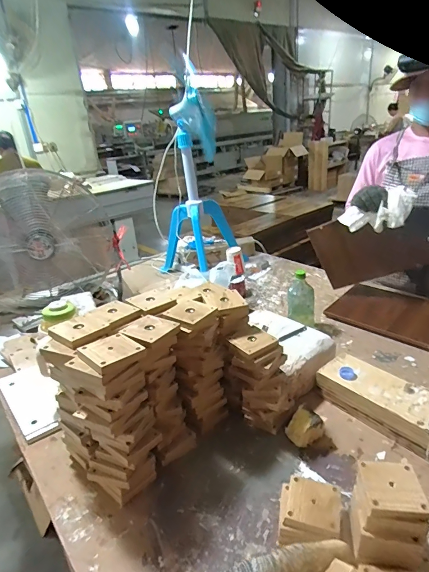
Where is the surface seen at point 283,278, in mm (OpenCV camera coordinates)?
(287, -31, 1497)

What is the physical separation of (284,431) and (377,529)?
10.88 inches

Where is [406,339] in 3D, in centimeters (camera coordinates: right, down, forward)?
(55.4, 15.3, 104.3)

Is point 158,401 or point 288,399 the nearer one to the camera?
point 158,401

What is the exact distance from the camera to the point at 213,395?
807 millimetres

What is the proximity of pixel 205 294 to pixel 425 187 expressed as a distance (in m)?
0.823

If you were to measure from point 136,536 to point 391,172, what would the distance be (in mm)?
1230

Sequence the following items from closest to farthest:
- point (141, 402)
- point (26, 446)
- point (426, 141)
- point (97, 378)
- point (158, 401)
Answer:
point (97, 378) < point (141, 402) < point (158, 401) < point (26, 446) < point (426, 141)

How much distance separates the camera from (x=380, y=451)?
73.9cm

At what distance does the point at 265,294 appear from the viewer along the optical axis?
1413mm

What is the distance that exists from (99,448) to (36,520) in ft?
3.740

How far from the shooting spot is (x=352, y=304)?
1216mm

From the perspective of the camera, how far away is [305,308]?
43.72 inches

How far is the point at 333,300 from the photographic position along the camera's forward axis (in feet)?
4.277

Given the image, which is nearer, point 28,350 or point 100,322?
point 100,322

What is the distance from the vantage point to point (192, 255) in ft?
5.477

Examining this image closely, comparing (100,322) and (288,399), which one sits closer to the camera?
(100,322)

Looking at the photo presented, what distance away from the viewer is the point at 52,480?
71.0cm

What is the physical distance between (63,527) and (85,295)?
2.526 ft

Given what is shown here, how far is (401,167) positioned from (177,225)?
857 mm

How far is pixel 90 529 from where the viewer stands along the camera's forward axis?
607mm

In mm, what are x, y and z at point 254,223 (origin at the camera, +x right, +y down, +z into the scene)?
(317, -501, 2898)

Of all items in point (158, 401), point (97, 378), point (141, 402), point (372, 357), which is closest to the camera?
point (97, 378)
